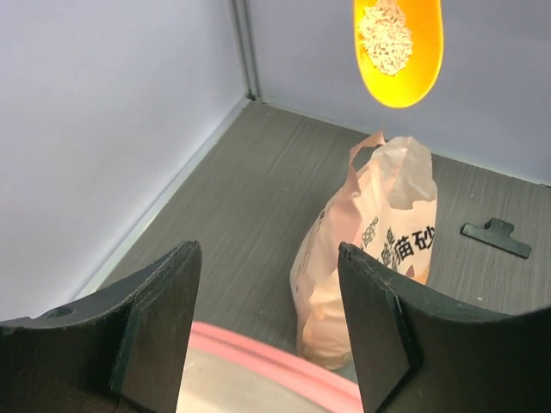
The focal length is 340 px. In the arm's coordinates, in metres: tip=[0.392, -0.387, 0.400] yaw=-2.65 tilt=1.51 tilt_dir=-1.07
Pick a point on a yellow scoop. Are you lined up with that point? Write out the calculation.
Yellow scoop: at (399, 90)
Going straight down, the gripper lands at: (298, 371)
Error right in the image ~ 0.087 m
Error up in the image ~ 0.126 m
Image right, in the arm's axes = (cos(yaw), sin(yaw)) = (cos(-2.65), sin(-2.65)) = (-0.882, -0.472)
Image up, in the arm's axes = (-sin(yaw), cos(yaw)) = (0.472, -0.882)
Move = error right * image right + error up * image up = 0.087 * (-0.882, -0.472) + 0.126 * (0.472, -0.882) = (-0.017, -0.152) m
Target = tip + move = (0.392, -0.387) + (-0.017, -0.152) = (0.375, -0.539) m
Distance to move = sqrt((-0.017)**2 + (-0.152)**2) = 0.153 m
Lined up (within 0.02 m)? 0.153 >= 0.02, so no
